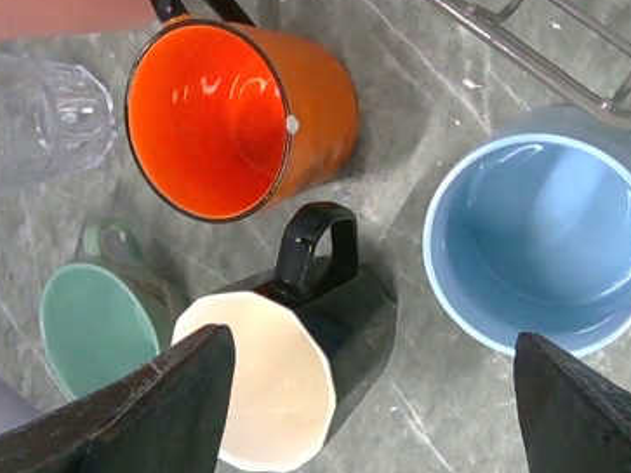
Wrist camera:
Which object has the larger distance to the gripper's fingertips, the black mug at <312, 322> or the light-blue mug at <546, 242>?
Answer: The light-blue mug.
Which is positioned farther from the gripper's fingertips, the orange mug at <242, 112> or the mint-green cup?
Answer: The mint-green cup.
